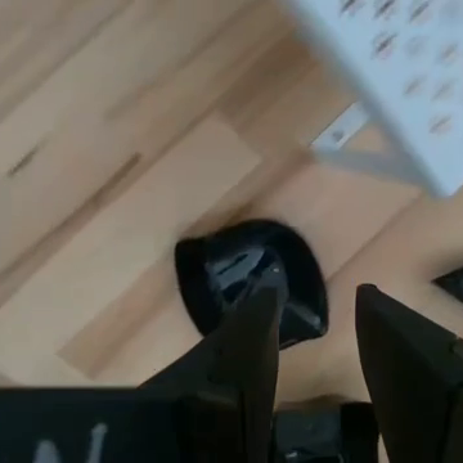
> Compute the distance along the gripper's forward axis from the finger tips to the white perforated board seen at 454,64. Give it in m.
0.049 m from the fingertips.
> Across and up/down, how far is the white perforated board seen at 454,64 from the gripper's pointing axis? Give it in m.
Go 0.045 m right and 0.062 m up.
